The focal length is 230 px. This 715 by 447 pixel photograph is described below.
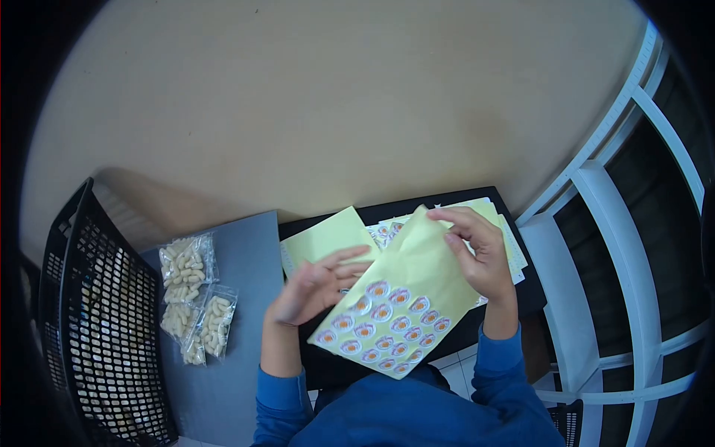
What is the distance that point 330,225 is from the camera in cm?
53.2

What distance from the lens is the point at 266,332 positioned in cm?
24.3

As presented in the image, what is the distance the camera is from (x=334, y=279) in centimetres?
27.6

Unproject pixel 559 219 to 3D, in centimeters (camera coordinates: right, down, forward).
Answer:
(98.7, -8.2, 89.2)

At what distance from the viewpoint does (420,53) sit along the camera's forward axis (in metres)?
0.514

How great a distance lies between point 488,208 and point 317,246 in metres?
0.458

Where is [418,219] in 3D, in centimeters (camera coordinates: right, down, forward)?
(5.2, -1.7, 24.2)

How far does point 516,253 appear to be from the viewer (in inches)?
21.03

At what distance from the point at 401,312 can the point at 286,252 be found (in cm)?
33.6

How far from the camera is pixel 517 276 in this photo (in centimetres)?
50.5

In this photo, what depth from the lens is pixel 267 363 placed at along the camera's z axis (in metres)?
0.243

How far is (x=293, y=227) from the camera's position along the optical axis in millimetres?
532

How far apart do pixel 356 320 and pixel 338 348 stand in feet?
0.162

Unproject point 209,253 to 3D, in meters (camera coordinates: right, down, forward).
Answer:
(-0.333, 0.038, 0.391)

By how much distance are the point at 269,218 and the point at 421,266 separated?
354 mm

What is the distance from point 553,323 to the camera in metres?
0.716
